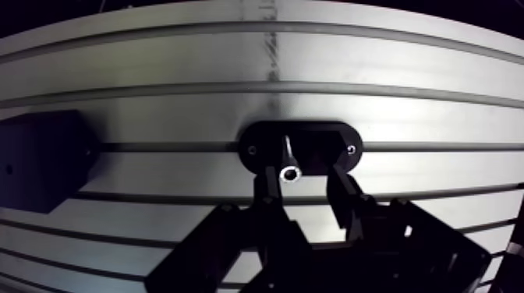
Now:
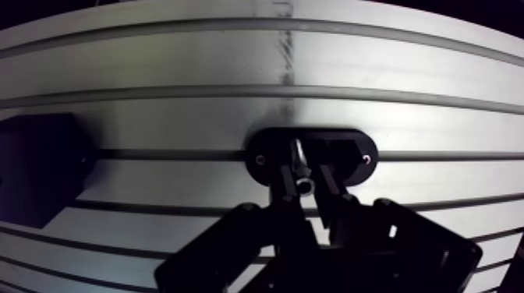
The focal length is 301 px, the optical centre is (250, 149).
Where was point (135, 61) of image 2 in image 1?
[135, 62]
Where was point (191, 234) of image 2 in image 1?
[187, 223]
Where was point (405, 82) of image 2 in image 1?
[386, 76]
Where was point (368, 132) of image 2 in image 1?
[352, 124]
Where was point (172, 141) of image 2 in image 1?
[169, 135]
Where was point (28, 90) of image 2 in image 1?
[36, 89]
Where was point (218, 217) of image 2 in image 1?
[211, 209]
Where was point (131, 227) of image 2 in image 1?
[131, 217]
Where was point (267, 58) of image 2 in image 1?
[255, 57]
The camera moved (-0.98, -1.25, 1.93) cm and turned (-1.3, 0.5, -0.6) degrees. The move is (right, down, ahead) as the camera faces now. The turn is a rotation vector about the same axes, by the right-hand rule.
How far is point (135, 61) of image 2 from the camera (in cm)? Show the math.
Match in image 1: (135, 62)
Lens distortion: too large to triangulate
Depth by eye: about 21.2 cm
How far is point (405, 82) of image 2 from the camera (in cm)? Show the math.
Match in image 1: (386, 76)
Lens distortion: too large to triangulate
Depth by eye: about 21.3 cm
